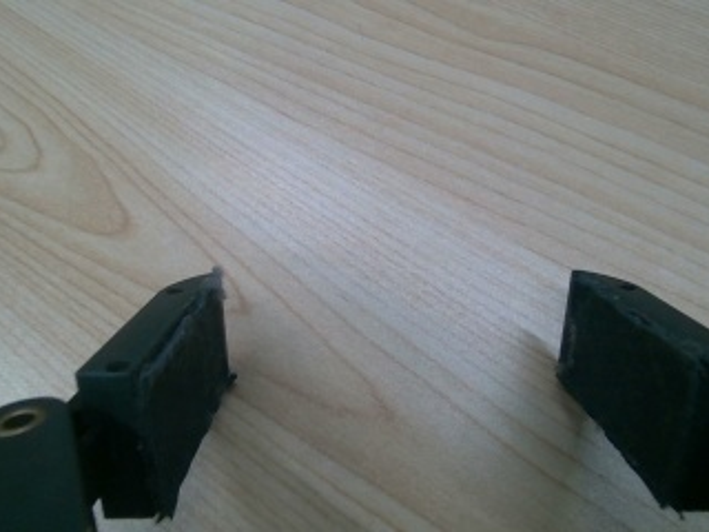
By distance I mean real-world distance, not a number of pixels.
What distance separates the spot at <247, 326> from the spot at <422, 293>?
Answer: 1.6 inches
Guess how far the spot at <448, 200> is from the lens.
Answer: 5.1 inches
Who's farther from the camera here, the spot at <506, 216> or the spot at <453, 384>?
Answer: the spot at <506, 216>
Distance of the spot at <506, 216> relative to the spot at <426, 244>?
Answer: 0.9 inches
